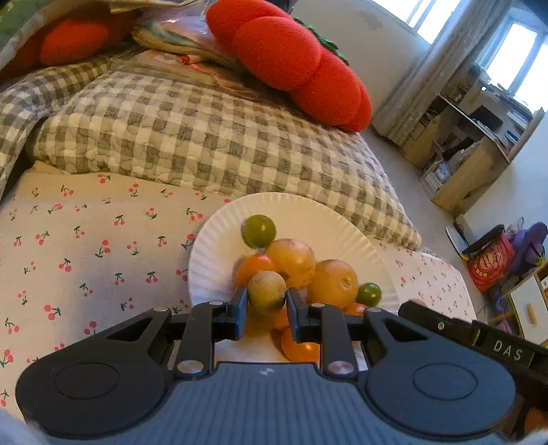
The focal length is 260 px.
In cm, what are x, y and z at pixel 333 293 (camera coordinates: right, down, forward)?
(5.9, 5.2, 21.6)

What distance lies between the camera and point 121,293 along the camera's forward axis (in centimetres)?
18.6

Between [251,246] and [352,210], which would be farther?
[352,210]

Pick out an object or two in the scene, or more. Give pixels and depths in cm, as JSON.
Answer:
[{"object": "small tan-green round fruit", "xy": [267, 297], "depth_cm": 14.5}]

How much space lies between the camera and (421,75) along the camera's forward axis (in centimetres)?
152.1

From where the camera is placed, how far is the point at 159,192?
0.843 ft

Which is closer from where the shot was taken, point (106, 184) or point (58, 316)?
point (58, 316)

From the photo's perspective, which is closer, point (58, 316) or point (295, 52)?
point (58, 316)

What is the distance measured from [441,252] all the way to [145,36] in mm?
1607

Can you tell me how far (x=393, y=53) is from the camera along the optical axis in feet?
5.25

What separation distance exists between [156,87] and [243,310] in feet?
1.01

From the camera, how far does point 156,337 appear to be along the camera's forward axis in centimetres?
7.3

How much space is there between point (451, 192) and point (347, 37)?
150.0 centimetres

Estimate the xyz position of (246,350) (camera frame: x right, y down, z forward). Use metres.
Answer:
(-0.015, 0.083, 0.170)

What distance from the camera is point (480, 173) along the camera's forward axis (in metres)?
1.40

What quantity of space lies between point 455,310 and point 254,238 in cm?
40.3

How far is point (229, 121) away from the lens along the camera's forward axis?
28.8 centimetres

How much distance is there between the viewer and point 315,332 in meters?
0.10
